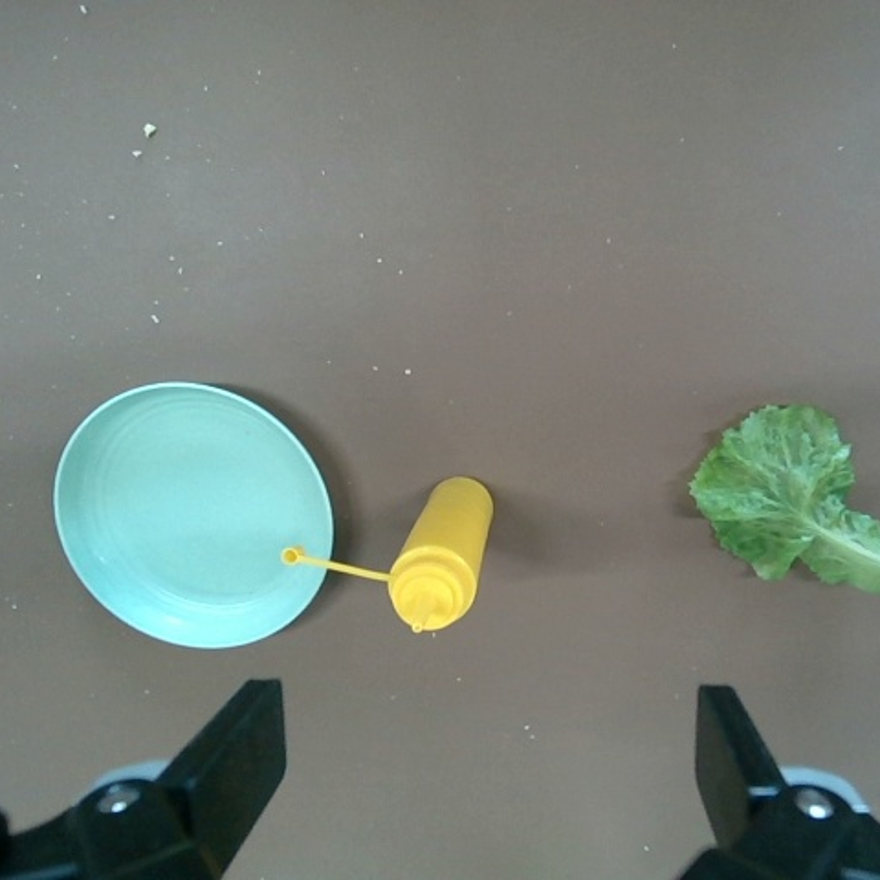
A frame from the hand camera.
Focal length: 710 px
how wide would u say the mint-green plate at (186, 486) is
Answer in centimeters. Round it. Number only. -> 20
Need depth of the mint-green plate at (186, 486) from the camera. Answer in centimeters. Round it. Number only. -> 51
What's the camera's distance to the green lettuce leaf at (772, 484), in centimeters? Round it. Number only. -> 49
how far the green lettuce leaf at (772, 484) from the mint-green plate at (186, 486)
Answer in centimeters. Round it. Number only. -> 42
